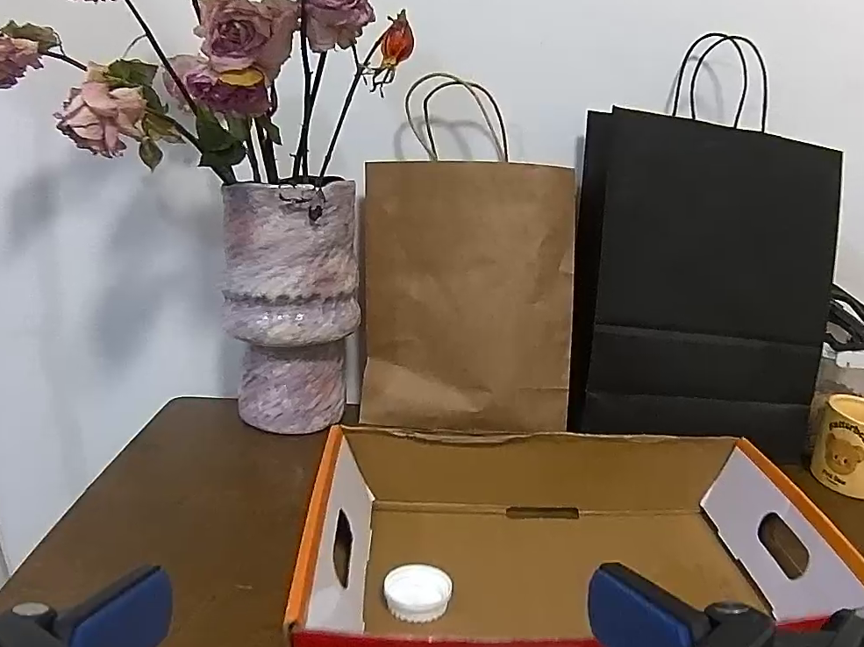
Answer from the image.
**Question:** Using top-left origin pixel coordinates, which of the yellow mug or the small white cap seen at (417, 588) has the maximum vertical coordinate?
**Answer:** the small white cap

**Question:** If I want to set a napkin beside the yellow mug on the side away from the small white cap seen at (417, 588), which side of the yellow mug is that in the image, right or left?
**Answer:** right

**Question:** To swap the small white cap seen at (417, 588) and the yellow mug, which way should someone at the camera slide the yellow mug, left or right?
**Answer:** left

